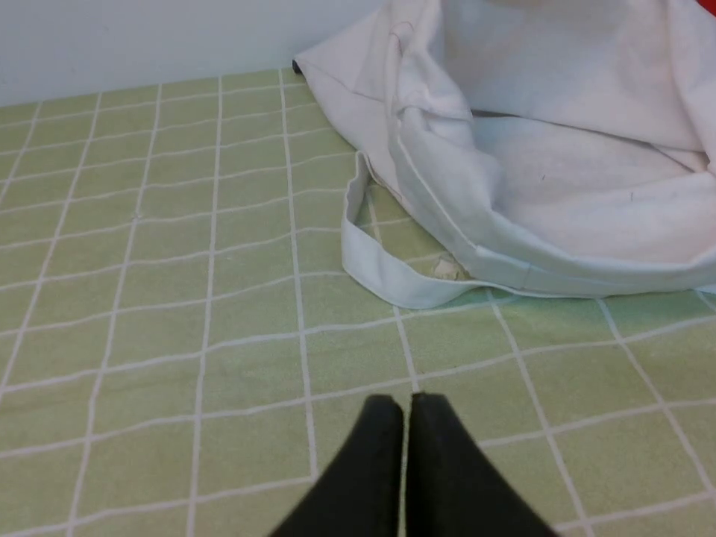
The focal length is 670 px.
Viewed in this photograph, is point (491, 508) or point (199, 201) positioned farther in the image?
point (199, 201)

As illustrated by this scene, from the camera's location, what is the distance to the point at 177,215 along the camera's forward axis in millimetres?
409

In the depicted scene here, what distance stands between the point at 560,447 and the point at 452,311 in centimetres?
8.6

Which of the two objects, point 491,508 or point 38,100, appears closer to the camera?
point 491,508

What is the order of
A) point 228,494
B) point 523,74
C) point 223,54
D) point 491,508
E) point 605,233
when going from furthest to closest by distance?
point 223,54
point 523,74
point 605,233
point 228,494
point 491,508

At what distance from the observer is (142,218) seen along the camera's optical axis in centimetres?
41.0

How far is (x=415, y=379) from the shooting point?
293 millimetres

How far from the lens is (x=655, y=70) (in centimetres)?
37.0

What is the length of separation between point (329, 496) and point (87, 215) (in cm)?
37.9

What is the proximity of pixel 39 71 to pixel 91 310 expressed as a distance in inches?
10.73

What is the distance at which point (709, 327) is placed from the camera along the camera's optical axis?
293 millimetres

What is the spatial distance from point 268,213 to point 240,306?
0.08 meters

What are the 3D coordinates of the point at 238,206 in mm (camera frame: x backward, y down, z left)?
(-410, -37, 72)

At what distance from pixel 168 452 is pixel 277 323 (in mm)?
79

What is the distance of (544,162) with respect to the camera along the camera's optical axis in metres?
0.41

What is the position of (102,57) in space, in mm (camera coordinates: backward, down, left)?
(-532, -162, 195)

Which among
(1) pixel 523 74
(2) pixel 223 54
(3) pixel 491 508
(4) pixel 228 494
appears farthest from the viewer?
(2) pixel 223 54

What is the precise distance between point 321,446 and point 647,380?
138 mm

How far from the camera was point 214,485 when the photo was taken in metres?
0.27

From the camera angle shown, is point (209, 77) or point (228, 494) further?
point (209, 77)

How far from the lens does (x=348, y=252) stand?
13.49 inches

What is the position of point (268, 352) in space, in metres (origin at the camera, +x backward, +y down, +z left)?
(-0.316, 0.039, 0.042)

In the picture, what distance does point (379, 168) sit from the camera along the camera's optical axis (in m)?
0.39
